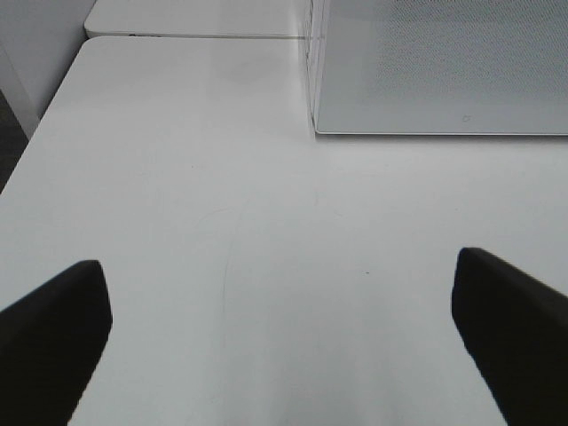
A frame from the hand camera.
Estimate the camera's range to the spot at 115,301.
Approximately 0.383 m

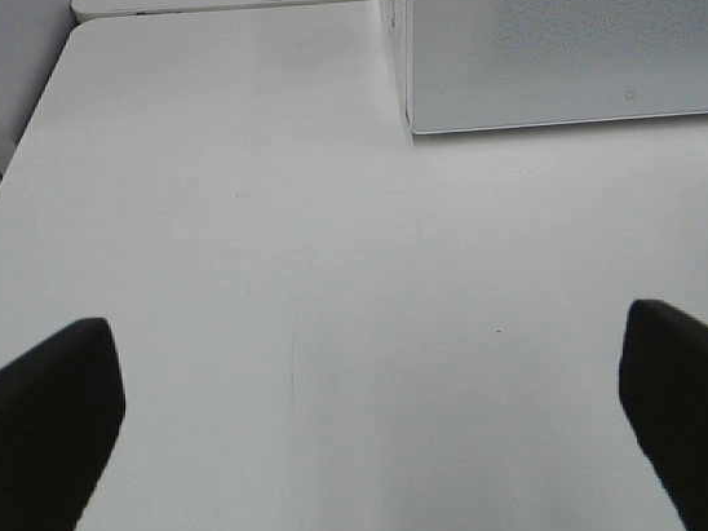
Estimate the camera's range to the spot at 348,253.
Approximately 0.455 m

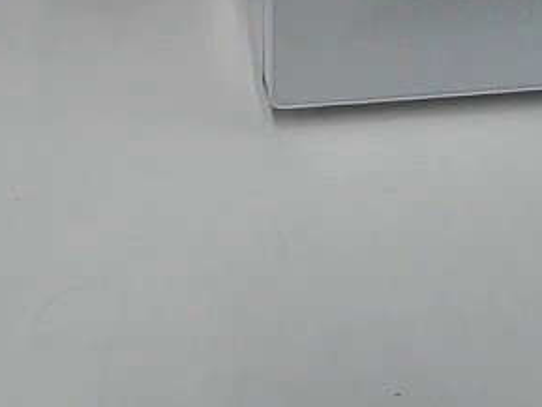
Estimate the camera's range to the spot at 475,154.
Approximately 0.510 m

